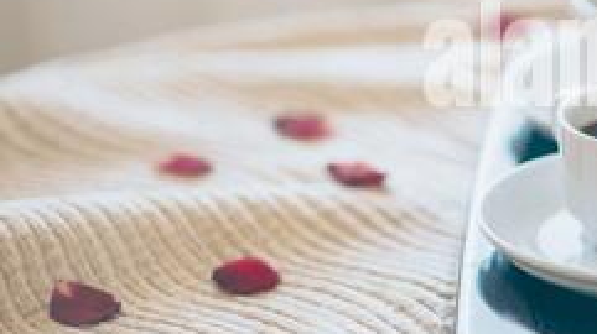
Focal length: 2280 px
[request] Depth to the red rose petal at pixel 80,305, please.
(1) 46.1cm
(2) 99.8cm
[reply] 2
